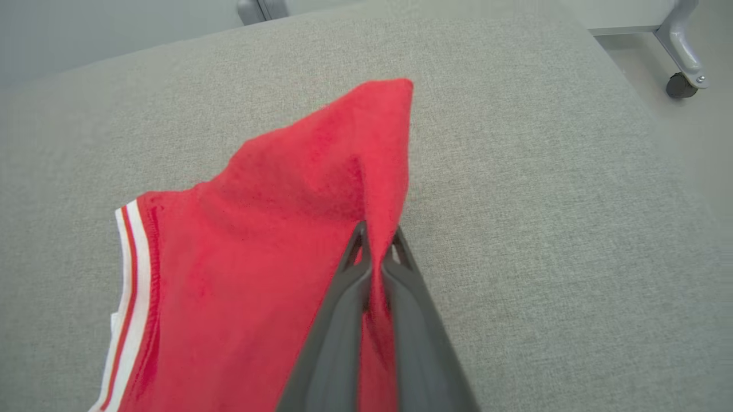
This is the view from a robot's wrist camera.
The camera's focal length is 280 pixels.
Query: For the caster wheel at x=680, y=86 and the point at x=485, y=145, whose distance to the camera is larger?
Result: the caster wheel at x=680, y=86
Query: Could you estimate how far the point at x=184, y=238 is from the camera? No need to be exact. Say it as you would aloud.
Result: eighteen centimetres
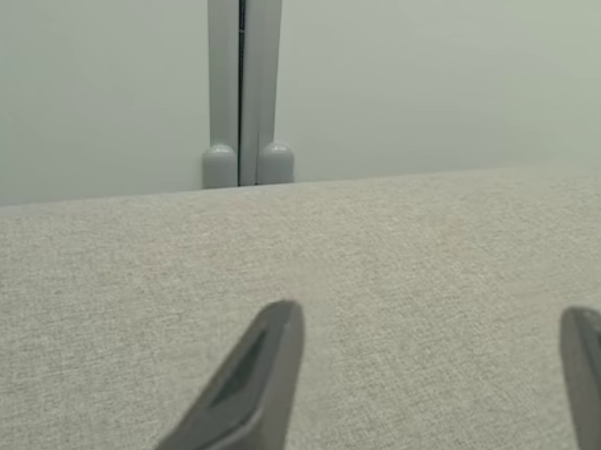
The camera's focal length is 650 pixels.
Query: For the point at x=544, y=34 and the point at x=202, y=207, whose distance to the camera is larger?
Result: the point at x=544, y=34
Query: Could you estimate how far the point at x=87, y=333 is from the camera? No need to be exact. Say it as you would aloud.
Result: twenty-nine centimetres
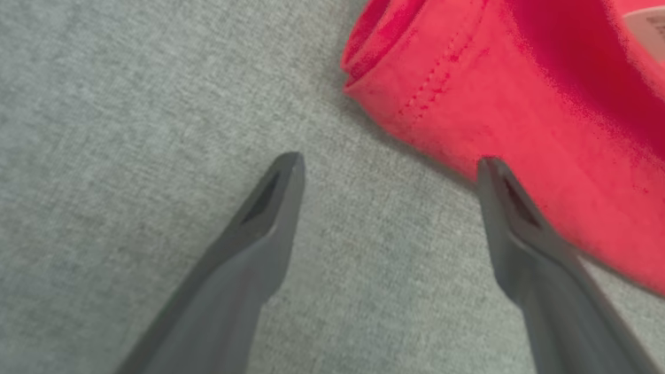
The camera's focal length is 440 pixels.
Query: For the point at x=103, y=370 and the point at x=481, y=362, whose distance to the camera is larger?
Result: the point at x=481, y=362
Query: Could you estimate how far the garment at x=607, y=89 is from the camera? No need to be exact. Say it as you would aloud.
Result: twelve centimetres
